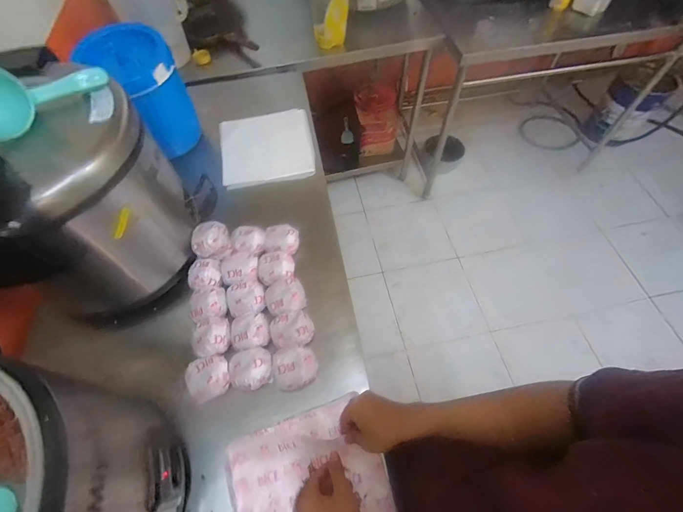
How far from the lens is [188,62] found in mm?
1241

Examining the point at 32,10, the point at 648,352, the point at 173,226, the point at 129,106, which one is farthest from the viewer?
the point at 648,352

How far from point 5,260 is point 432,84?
7.234 feet

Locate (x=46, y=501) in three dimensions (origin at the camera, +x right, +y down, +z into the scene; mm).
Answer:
(-270, 225, 306)

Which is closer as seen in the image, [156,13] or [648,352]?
[156,13]

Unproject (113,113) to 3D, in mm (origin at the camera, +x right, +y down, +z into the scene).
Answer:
(-361, -226, 526)

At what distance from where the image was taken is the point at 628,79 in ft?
5.865

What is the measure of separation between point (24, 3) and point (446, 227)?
6.105 feet

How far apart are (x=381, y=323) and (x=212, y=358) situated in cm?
100.3

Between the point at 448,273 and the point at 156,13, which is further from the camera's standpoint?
the point at 448,273

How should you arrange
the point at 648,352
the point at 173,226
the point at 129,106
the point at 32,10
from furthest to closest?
the point at 648,352 → the point at 32,10 → the point at 173,226 → the point at 129,106

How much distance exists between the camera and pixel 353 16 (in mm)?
1466

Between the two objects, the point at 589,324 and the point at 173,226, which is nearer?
the point at 173,226

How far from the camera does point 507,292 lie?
182.2 cm

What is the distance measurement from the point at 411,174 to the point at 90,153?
169.7cm

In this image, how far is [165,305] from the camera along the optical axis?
762 mm

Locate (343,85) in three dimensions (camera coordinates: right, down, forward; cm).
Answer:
(1.2, -95.5, 186.4)

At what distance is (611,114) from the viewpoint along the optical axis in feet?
6.542

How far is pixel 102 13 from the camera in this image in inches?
50.24

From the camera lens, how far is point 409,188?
1.989 metres

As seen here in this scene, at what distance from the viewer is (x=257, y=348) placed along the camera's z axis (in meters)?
0.641

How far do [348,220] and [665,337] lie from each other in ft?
5.368

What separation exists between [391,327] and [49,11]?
1.752 m
